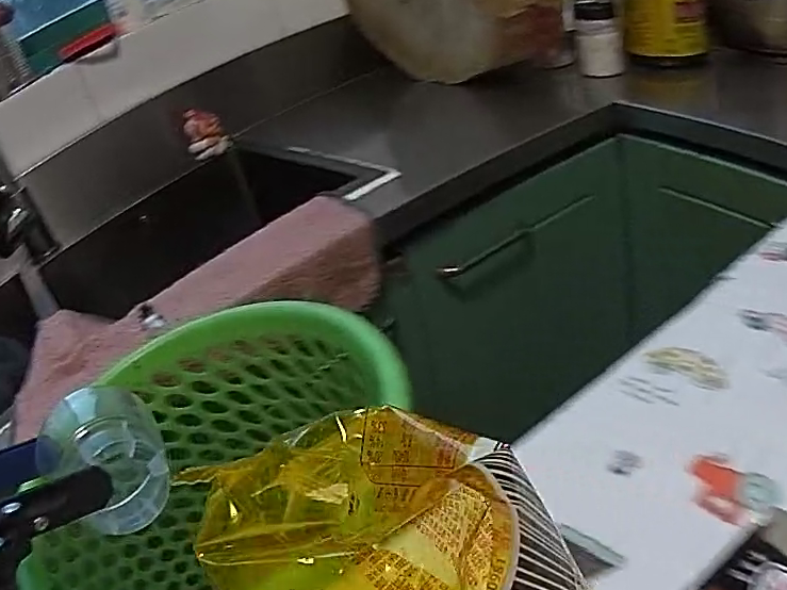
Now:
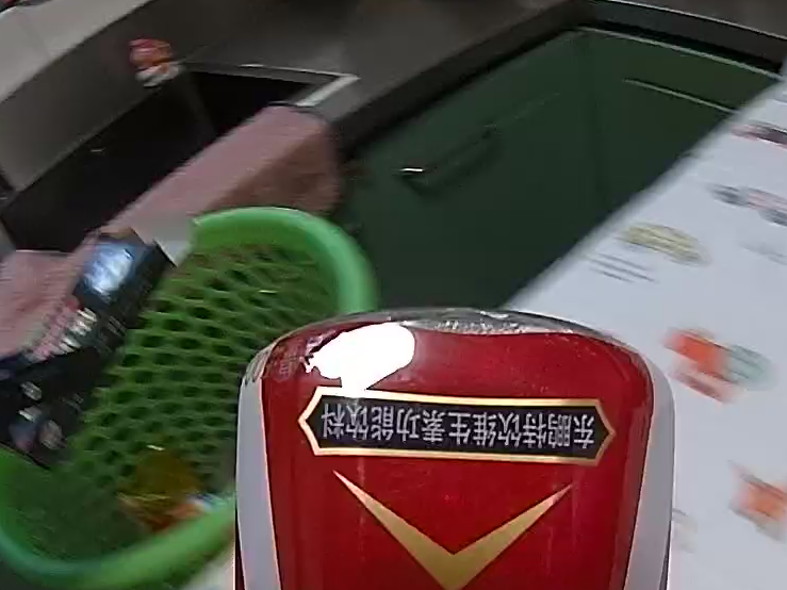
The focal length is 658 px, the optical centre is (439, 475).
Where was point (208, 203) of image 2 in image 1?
[250, 289]
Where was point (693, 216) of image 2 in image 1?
[717, 340]
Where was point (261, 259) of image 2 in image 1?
[300, 350]
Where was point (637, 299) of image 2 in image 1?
[659, 422]
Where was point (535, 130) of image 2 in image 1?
[569, 235]
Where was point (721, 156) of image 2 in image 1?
[747, 278]
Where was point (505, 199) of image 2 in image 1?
[536, 302]
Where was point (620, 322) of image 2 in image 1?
[643, 445]
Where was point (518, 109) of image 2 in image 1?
[554, 213]
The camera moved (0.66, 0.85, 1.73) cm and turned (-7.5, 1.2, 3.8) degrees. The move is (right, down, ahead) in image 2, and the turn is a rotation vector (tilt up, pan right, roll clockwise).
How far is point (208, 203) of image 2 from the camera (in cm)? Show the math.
Match in image 1: (250, 289)
Lens distortion: too large to triangulate
Depth ~ 47.4 cm
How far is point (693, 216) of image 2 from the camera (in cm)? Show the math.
Match in image 1: (717, 340)
Lens distortion: too large to triangulate
Depth ~ 32.1 cm
